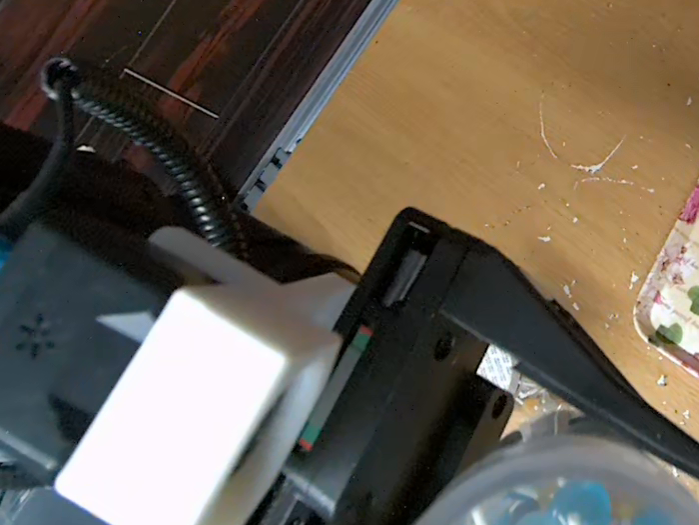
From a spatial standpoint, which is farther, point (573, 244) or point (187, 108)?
point (187, 108)

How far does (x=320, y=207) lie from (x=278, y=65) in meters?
0.182

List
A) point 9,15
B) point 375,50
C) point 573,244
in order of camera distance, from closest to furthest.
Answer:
1. point 573,244
2. point 9,15
3. point 375,50

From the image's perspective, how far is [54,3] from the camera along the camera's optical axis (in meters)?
0.659

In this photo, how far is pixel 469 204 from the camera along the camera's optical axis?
62.1 cm

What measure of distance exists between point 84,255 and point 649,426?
0.381 ft

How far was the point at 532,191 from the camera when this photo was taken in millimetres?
582

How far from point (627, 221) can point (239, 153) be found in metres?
0.486

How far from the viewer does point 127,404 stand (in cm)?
11.2

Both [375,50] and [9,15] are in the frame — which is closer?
[9,15]

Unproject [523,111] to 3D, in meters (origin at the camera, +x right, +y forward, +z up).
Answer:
(0.162, 0.605, 0.131)

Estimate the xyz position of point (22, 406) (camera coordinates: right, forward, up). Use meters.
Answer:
(-0.043, 0.117, -0.018)

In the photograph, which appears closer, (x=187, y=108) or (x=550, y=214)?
(x=550, y=214)

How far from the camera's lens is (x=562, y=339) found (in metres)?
0.159

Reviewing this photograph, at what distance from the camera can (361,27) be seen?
796 mm

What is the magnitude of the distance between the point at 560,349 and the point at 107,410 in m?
0.094

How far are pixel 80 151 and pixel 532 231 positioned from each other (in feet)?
1.466

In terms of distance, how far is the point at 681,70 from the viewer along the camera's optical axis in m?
0.512

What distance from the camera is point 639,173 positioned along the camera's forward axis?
520mm

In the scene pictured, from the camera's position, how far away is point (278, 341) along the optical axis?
0.362ft

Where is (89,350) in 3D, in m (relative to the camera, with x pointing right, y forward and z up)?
(-0.035, 0.115, -0.011)

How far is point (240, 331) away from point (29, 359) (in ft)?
0.099

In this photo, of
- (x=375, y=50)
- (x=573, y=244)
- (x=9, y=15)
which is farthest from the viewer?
(x=375, y=50)
